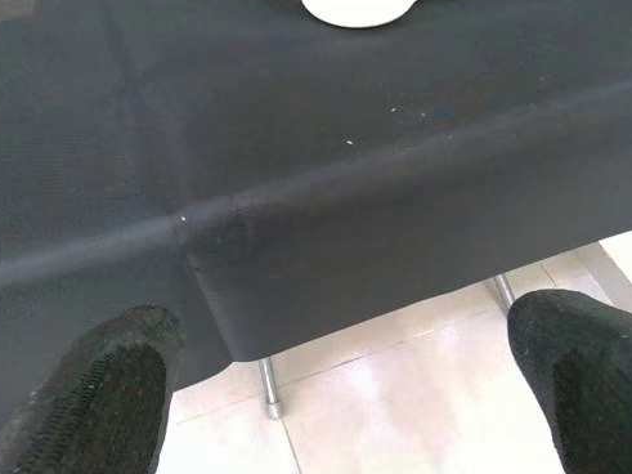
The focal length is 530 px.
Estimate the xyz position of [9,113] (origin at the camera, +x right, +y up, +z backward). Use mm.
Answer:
(-129, 51, -223)

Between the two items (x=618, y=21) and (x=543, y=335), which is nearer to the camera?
(x=543, y=335)

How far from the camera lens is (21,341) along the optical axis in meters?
0.20

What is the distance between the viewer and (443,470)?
0.80 meters

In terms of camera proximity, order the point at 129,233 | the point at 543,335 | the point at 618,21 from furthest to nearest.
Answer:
1. the point at 618,21
2. the point at 129,233
3. the point at 543,335

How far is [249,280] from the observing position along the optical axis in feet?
0.73

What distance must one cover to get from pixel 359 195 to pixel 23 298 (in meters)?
0.13

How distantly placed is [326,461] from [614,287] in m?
0.57

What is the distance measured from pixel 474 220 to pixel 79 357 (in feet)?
0.68

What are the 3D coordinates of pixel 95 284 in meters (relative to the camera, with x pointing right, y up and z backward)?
(-0.082, -0.018, -0.195)

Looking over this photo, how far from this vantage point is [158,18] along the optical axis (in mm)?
257

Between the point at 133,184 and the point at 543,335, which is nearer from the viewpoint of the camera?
the point at 543,335

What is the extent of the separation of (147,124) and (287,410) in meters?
0.72

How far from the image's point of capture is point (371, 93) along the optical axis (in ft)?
0.74

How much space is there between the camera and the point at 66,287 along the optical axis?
19.3cm

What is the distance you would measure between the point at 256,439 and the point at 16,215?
0.72 meters

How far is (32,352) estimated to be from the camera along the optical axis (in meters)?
0.21

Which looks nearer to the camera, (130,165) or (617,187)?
(130,165)

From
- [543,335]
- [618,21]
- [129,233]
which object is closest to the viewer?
[543,335]

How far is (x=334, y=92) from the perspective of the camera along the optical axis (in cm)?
22.6

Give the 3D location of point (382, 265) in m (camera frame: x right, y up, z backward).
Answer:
(0.031, -0.014, -0.250)

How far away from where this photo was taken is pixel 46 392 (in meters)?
0.07

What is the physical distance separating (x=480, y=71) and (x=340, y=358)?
28.74 inches
